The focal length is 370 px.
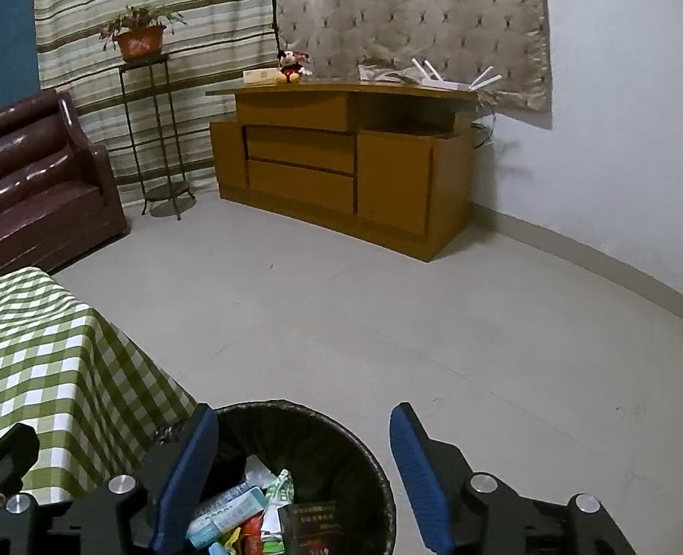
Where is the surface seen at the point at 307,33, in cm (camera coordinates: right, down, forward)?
(-15.6, -140.5, 180.1)

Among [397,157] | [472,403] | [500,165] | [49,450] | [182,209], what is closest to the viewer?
[49,450]

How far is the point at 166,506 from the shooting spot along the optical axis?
2.49 inches

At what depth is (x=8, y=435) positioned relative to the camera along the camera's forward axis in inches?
3.17

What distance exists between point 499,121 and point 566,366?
1074 millimetres

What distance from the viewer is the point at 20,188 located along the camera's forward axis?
4.735 ft

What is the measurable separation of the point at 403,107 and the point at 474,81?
0.34 meters

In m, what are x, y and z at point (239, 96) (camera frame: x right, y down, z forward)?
(-0.461, -0.879, 1.591)

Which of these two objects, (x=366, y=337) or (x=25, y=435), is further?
(x=366, y=337)

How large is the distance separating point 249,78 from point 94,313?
1.79m

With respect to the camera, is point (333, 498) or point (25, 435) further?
point (333, 498)

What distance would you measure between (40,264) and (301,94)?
1434 mm

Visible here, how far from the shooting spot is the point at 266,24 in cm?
188.0

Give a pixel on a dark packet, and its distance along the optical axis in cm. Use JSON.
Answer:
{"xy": [311, 534], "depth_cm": 25.4}

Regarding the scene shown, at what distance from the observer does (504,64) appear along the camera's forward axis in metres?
1.30

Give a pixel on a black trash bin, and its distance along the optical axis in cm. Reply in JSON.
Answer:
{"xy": [374, 473], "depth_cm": 26.0}

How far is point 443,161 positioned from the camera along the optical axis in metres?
1.28

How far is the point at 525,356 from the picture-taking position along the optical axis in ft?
3.31

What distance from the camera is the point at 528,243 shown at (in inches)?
64.22
